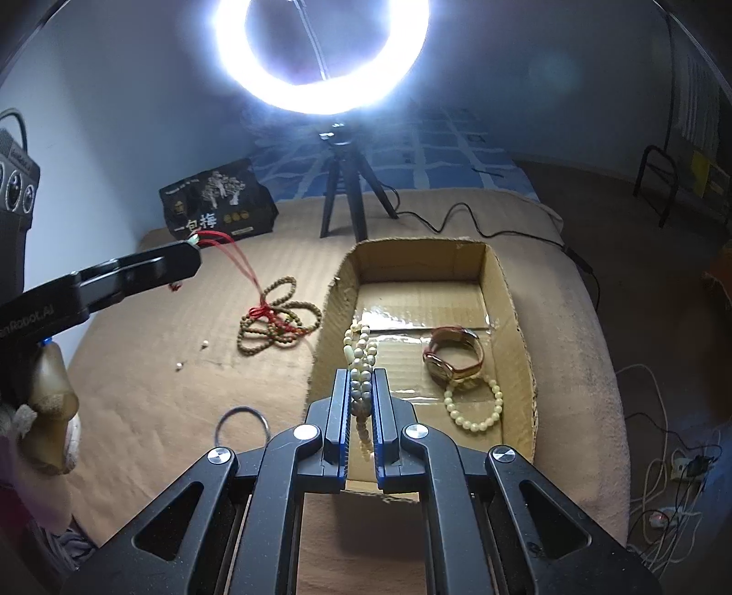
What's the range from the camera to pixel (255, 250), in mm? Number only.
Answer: 475
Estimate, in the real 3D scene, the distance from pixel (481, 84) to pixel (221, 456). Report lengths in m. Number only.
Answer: 1.69
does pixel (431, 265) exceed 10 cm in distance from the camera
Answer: yes
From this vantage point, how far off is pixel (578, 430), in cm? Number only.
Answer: 20
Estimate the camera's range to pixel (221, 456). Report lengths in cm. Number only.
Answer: 6
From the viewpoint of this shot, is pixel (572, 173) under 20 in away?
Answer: no
